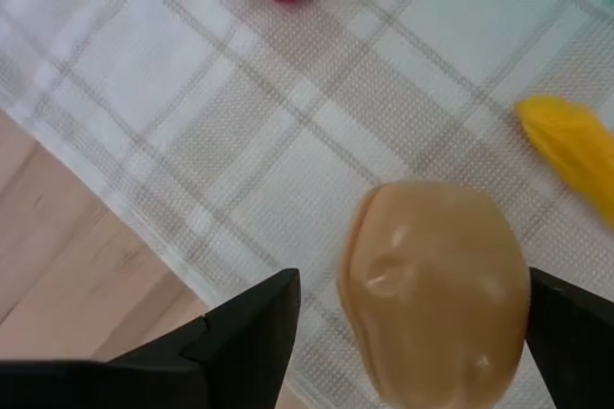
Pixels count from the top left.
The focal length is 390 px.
(1) Work out how the tool tip must move in its own frame to touch the tan potato. Tell me briefly.
Solution: Go 0.6 centimeters to the right, 1.4 centimeters up and 2.2 centimeters back.
